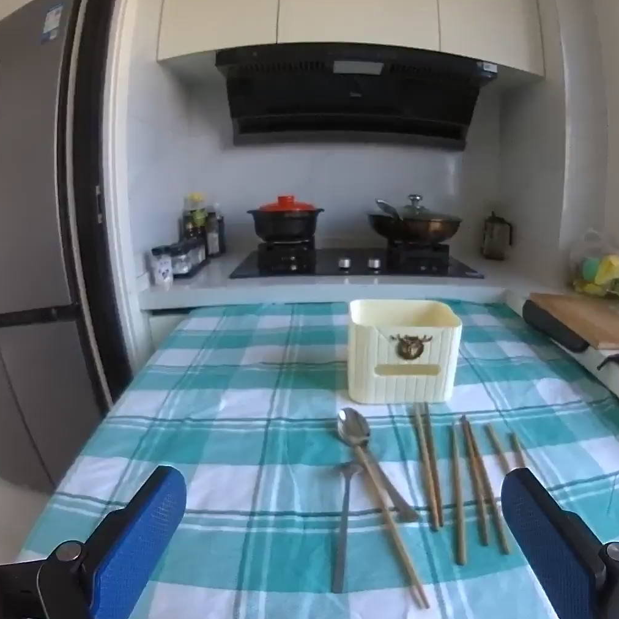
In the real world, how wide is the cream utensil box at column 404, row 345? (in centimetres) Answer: 15.9 cm.
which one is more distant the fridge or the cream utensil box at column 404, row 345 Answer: The fridge.
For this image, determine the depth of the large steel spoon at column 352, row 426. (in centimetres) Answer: 49.1 cm.
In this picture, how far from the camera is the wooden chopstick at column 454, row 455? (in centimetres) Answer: 45.3 cm.
